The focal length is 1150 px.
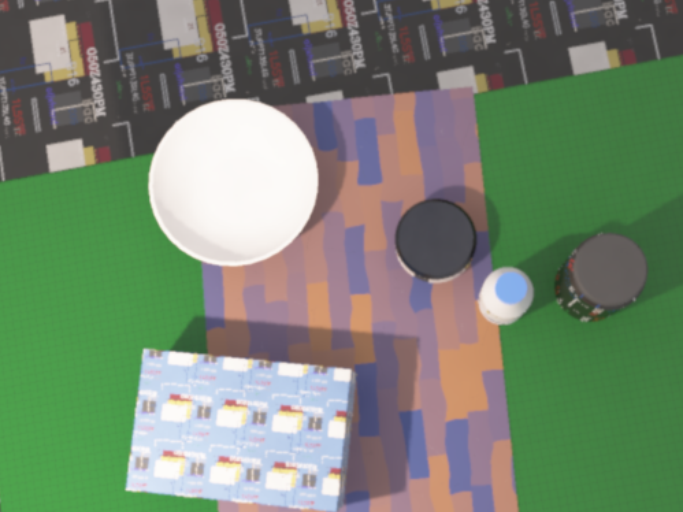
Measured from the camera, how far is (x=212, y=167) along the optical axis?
1.24m

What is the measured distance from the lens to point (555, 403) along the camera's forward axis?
1.18 metres

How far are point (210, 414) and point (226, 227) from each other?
0.22 m

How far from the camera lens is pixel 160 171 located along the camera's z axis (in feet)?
3.97

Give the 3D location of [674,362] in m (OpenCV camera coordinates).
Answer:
(0.344, 0.110, 1.183)

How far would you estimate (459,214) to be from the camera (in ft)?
3.88

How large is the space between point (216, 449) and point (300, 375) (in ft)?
0.35

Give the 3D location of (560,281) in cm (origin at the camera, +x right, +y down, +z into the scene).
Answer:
(21.9, 2.5, 114.4)

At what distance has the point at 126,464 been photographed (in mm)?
1204

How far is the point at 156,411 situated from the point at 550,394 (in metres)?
0.40

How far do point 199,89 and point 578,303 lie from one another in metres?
1.14

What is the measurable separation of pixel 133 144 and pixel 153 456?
1060 millimetres

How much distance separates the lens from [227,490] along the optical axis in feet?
3.60

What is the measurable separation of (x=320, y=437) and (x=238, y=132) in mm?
347

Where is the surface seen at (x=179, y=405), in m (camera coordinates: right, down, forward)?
(-0.156, 0.145, 1.111)

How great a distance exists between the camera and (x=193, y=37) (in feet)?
6.87

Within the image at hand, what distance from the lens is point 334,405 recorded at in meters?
1.10

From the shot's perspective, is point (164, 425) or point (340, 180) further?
point (340, 180)

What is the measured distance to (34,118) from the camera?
2090 millimetres
